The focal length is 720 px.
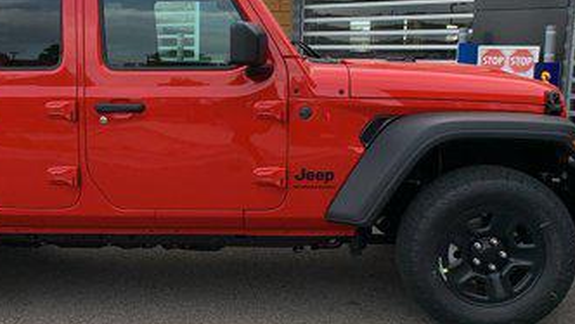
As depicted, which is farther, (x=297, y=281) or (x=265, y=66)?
(x=297, y=281)

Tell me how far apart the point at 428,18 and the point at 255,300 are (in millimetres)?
7536

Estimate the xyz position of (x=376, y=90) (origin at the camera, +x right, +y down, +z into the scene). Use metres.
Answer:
(0.44, -0.35, 3.66)

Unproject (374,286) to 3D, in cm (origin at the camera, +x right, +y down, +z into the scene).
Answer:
(53, 77, 449)

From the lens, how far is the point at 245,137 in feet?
11.9

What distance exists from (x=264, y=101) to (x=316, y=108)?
0.26 meters

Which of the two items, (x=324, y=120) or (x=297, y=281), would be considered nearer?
(x=324, y=120)

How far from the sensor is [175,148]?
3.60m

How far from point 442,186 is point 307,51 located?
1.38 metres

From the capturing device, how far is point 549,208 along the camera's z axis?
3.69 metres

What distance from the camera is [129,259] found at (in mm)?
4865

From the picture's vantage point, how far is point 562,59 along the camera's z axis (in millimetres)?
9664

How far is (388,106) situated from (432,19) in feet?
24.5

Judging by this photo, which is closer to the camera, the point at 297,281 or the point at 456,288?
the point at 456,288

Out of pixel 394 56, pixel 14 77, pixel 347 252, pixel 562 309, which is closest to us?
pixel 14 77

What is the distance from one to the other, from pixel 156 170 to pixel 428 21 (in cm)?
797

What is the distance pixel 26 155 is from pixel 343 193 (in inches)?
64.3

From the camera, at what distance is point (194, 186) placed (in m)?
3.64

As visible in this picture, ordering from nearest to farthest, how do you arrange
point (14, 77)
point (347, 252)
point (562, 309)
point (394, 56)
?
point (14, 77), point (562, 309), point (347, 252), point (394, 56)

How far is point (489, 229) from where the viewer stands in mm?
3742

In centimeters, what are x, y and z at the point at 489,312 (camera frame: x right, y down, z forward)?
(100, 76, 374)

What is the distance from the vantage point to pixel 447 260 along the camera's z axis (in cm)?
377

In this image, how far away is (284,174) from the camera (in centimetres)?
366
